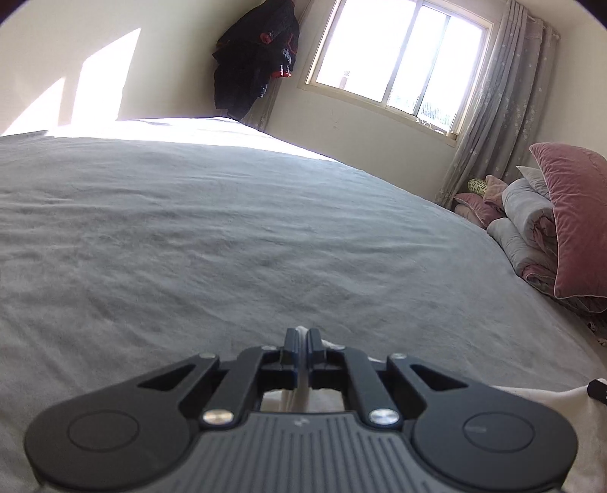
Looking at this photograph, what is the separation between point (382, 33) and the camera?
1.78 metres

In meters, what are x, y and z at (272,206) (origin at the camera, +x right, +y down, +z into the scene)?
(-0.046, -0.098, 0.449)

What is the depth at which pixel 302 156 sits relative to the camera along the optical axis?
1.07 meters

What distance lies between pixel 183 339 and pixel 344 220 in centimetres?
39.2

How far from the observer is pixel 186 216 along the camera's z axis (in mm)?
325

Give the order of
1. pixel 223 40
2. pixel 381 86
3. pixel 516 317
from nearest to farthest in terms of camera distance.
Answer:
pixel 516 317 < pixel 223 40 < pixel 381 86

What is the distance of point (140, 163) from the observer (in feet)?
1.49

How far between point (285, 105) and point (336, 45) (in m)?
0.76

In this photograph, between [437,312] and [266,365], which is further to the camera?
[437,312]

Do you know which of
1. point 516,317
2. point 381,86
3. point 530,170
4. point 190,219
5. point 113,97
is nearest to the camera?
point 190,219

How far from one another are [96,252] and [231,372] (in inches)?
8.44

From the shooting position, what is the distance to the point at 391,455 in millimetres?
47

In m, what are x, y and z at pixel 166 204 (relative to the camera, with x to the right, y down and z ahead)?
(-0.175, -0.082, 0.333)

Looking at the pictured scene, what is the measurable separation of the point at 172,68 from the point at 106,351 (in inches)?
80.93

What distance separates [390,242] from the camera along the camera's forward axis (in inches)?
19.07

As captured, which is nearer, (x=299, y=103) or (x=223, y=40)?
(x=223, y=40)

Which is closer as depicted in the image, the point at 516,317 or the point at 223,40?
the point at 516,317

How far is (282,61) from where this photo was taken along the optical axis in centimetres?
178.0

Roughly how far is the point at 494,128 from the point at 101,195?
245.9cm

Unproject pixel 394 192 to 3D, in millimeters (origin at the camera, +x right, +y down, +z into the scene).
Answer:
(374, -303, 1071)

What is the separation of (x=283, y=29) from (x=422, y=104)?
1326 mm

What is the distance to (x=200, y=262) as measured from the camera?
0.842 ft

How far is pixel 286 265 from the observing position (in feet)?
1.00
